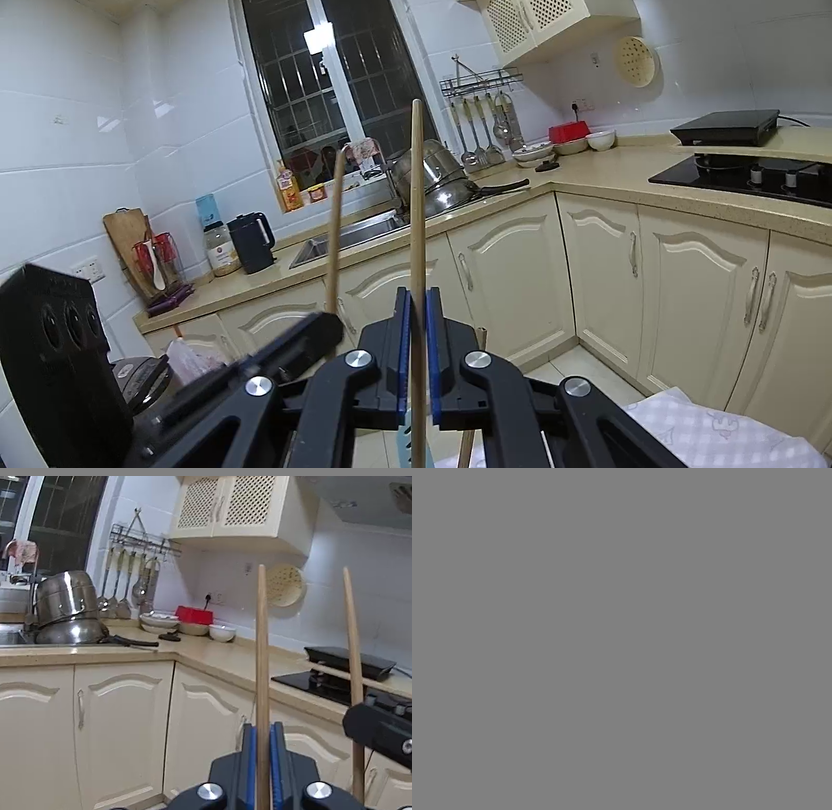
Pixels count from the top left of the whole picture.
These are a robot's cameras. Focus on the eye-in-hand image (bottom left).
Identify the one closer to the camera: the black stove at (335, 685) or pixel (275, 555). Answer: black stove at (335, 685)
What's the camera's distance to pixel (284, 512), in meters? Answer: 1.16
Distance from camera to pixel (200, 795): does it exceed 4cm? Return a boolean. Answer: true
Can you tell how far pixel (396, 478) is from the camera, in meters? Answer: 0.68
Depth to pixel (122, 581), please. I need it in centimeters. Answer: 157
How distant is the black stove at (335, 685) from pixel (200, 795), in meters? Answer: 0.96
